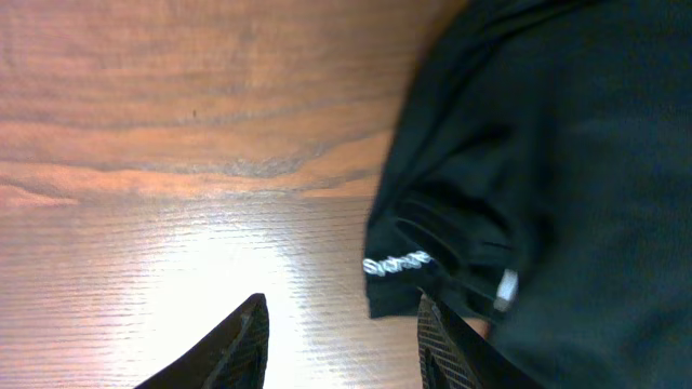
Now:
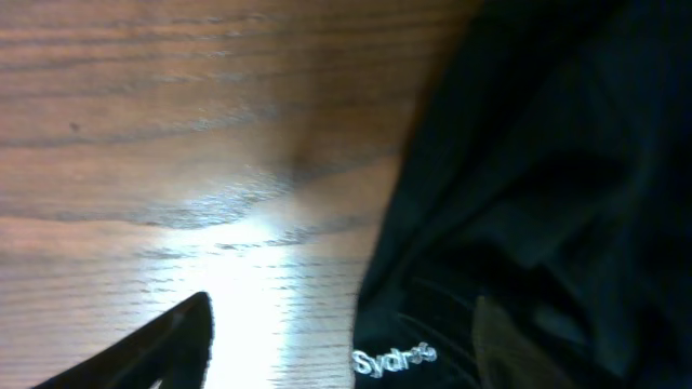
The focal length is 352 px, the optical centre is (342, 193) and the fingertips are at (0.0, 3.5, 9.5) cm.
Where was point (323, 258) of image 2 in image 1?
[343, 198]
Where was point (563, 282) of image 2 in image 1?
[492, 205]
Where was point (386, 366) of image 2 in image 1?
[387, 269]
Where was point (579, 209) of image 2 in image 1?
[495, 157]
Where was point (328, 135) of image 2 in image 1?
[347, 118]
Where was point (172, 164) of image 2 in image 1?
[251, 136]
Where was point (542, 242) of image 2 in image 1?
[477, 180]
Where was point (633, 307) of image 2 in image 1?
[534, 221]
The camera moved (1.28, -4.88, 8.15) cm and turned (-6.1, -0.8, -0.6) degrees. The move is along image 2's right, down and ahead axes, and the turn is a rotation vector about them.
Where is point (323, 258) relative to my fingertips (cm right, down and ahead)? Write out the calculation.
Match in image 1: (343, 198)
Lens distortion: small
With the camera's turn undone = (343, 198) rotated by (6.1, 0.8, 0.6) degrees = (348, 160)
Parallax in y = 160 - 258 = -98 px
Pixels from centre = 160 - 193 = -33 px
Depth = (focal length · move down - pixels from centre · move ahead) / parallax = (352 · (-4.88) - (-33) · 8.15) / (-98) = (-1717.76 - (-268.95)) / (-98) = -1448.81 / (-98) = 14.8 cm
Right of the camera = (x - centre x) · depth / focal length = (323 - 342) · 14.8 / 352 = -0.8 cm
Down from the camera = (y - centre y) · depth / focal length = (258 - 193) · 14.8 / 352 = 2.7 cm
Offset = (right, down, depth) - fingertips = (-0.8, 2.7, 14.8) - (0.0, 3.5, 9.5) = (-0.8, -0.8, 5.3) cm
Between the fingers? no
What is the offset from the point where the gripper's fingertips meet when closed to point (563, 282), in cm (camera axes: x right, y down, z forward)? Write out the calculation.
Match in image 1: (492, 205)
Lens distortion: small
With the camera's turn undone = (492, 205) rotated by (6.1, 0.8, 0.6) degrees = (498, 169)
Parallax in y = 169 - 282 = -113 px
Pixels from centre = 169 - 193 = -24 px
Depth = (focal length · move down - pixels from centre · move ahead) / parallax = (352 · (-4.88) - (-24) · 8.15) / (-113) = (-1717.76 - (-195.6)) / (-113) = -1522.16 / (-113) = 13.5 cm
Right of the camera ≈ 8.6 cm
Down from the camera ≈ 3.5 cm
Offset = (right, down, depth) - fingertips = (8.6, 3.5, 13.5) - (0.0, 3.5, 9.5) = (8.6, 0.0, 4.0) cm
Between the fingers? no
